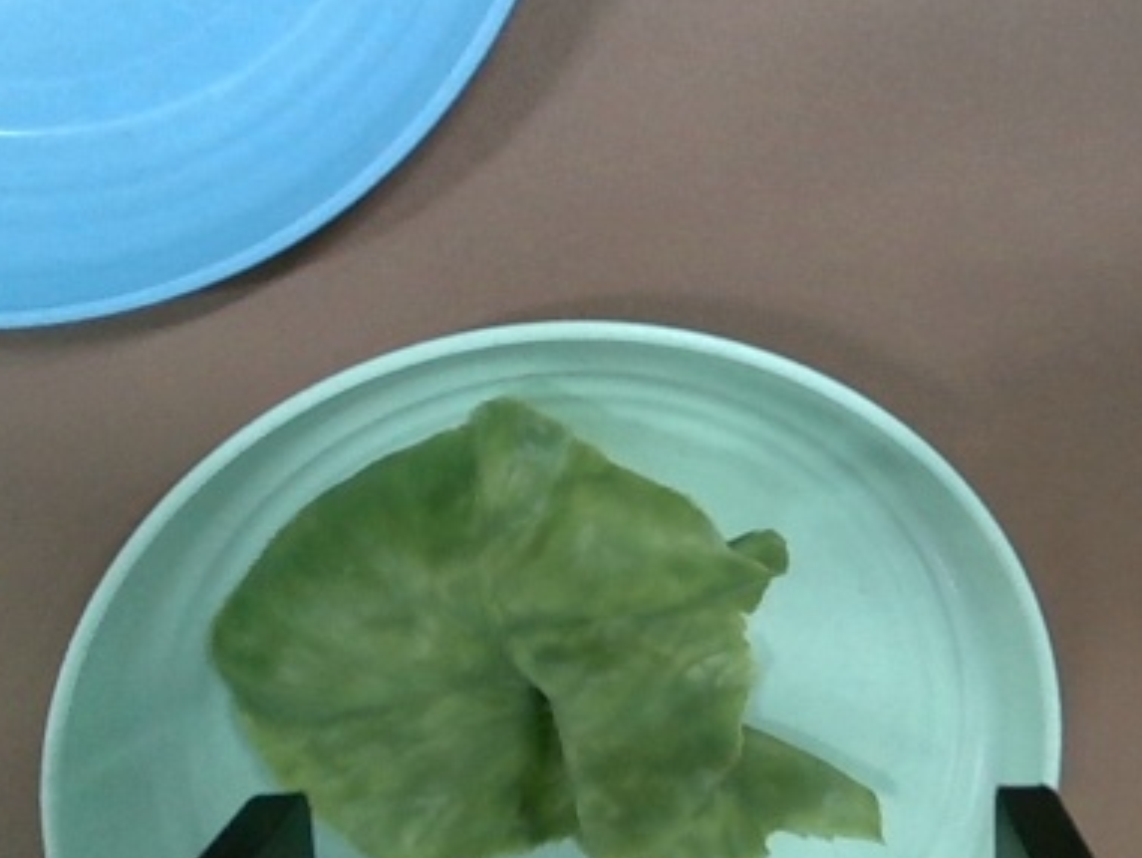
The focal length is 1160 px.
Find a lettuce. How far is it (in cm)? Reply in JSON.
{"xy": [491, 653], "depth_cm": 21.8}
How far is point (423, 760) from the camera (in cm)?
22.8
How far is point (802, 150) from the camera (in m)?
0.229
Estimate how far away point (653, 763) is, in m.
0.234
